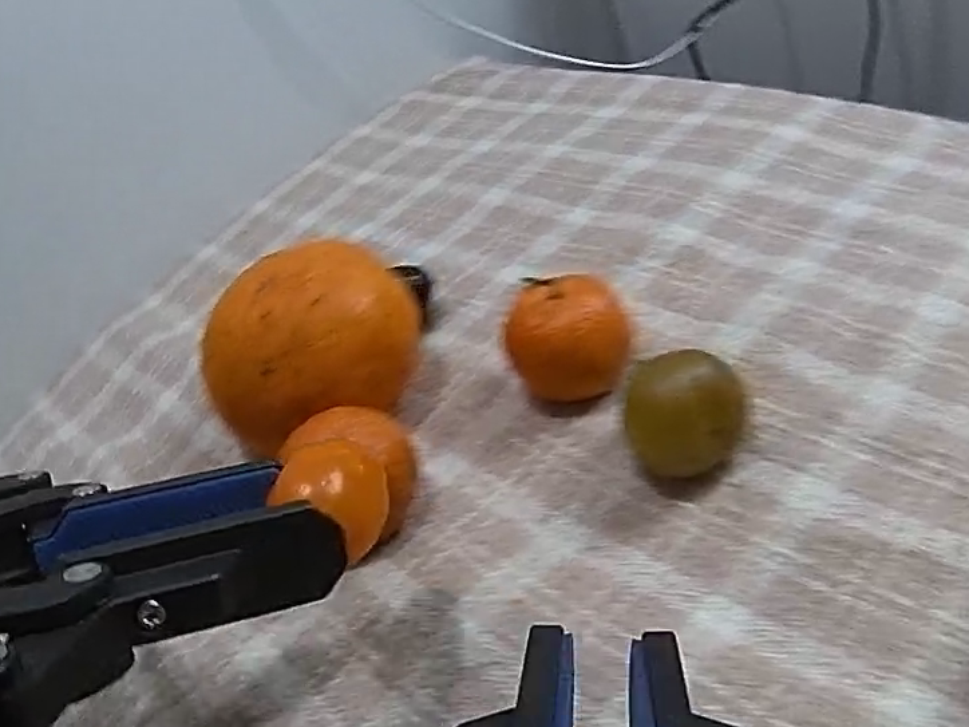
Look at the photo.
Operator: If the dark fruit at (683,402) is the target, which direction of camera turn would worsen the aim, left or right?
A: left B: right
Robot: A
Operator: Is the claim 'the dark fruit at (683,402) is not on the left side of the photo' correct?
A: yes B: no
Robot: A
